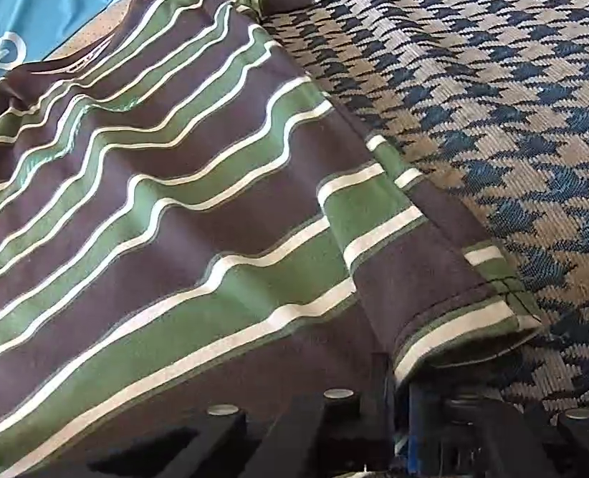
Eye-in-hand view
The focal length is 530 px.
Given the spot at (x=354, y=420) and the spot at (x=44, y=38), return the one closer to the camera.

spot at (x=354, y=420)

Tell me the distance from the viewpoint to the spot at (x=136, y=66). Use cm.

41.0

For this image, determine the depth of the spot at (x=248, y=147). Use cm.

26.1

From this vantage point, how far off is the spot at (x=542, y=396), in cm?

15.9

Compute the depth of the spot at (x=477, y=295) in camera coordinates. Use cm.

13.2

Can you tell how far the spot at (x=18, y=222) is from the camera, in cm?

35.6

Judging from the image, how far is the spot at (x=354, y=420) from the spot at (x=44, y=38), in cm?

60.3

